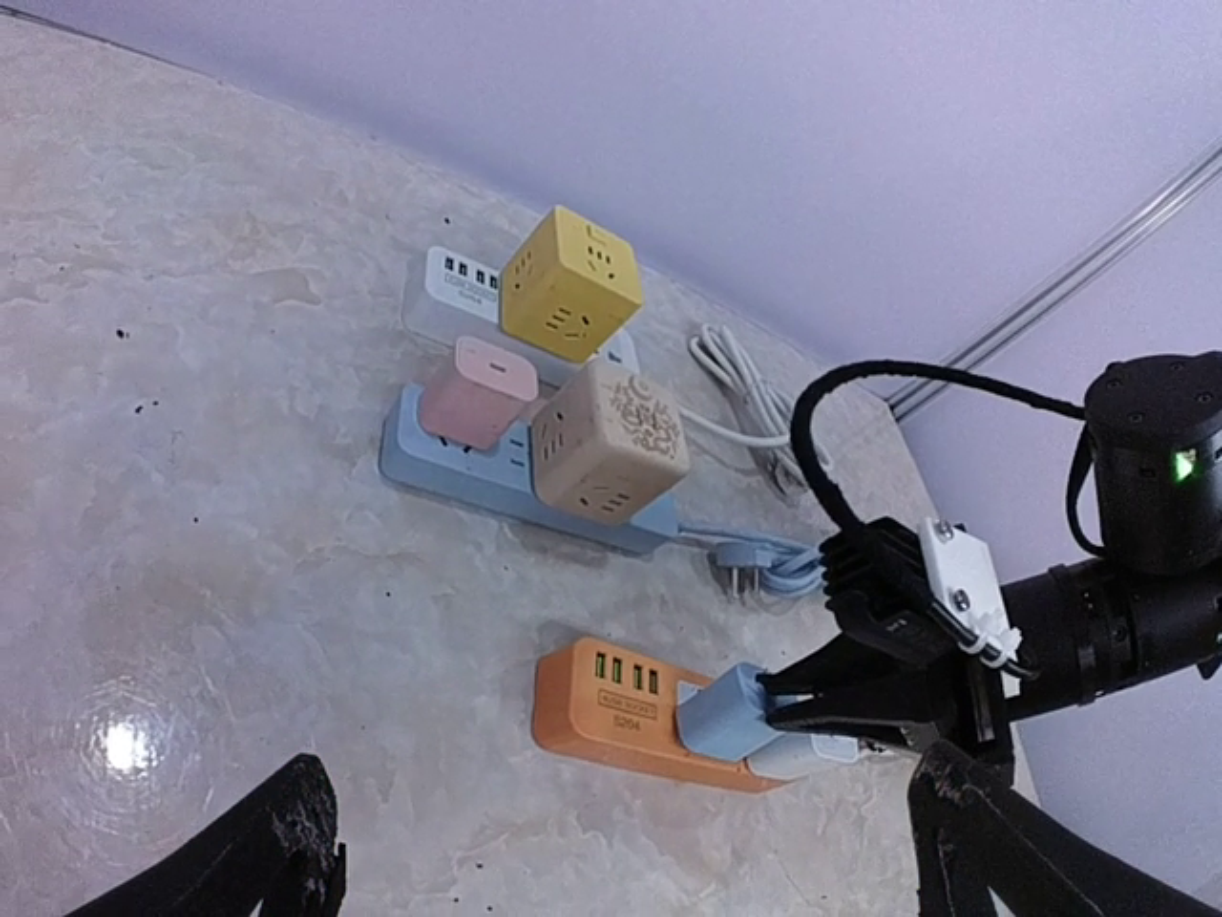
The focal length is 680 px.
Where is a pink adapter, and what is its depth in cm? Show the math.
Location: (485, 386)
Endpoints: (451, 437), (507, 351)
Apparent span = √((507 - 451)² + (437 - 351)²) = 103 px
Physical span ≈ 4.8 cm
Distance from the camera = focal length · physical span / apparent span = 680 · 4.8 / 103 = 31.7 cm
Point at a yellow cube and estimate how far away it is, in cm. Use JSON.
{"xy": [569, 285], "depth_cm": 35.5}
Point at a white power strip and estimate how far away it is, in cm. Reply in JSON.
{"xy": [451, 295], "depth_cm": 37.0}
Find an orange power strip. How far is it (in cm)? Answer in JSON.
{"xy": [604, 698], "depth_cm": 28.5}
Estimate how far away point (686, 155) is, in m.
0.561
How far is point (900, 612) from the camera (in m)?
0.179
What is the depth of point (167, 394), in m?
0.255
